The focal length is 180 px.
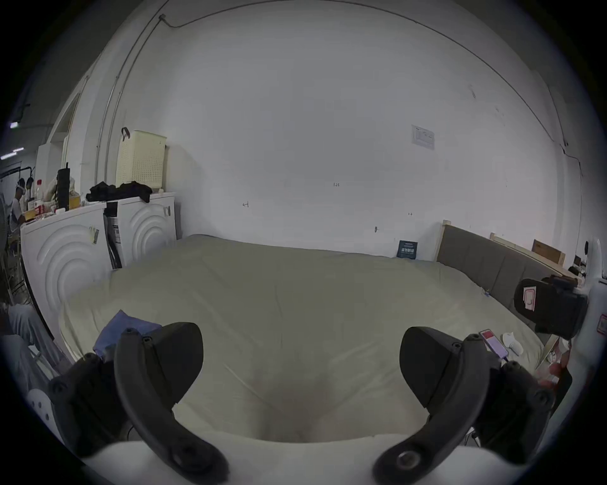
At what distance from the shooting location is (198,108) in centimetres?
104.7

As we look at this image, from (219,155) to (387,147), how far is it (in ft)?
4.090

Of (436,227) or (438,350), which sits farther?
(436,227)

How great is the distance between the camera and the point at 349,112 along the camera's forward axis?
3.412 ft

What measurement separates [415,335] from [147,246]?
4.504ft

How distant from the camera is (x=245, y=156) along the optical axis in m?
1.166

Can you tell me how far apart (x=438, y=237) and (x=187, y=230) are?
2.137 meters

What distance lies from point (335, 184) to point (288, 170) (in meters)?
0.341

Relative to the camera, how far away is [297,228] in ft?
4.214

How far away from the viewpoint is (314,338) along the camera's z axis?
0.456 metres

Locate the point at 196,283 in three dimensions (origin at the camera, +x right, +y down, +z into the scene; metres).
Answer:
(-0.431, 0.162, 0.628)

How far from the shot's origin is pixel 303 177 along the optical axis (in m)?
1.191

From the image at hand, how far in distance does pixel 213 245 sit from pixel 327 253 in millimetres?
751

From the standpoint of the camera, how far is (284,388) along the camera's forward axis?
0.297 meters

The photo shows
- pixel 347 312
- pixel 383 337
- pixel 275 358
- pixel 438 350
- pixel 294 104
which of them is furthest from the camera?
pixel 294 104

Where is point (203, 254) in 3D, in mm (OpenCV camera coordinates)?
(-565, 63, 908)

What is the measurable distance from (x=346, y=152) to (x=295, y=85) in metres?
0.663

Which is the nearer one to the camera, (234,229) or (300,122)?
(300,122)

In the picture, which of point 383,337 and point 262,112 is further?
point 262,112

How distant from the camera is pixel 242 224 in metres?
1.300

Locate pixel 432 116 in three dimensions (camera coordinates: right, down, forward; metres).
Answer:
(1.053, -1.041, 0.972)

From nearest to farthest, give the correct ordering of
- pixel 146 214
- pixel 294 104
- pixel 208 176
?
pixel 146 214 < pixel 294 104 < pixel 208 176

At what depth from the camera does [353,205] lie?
1.224 metres
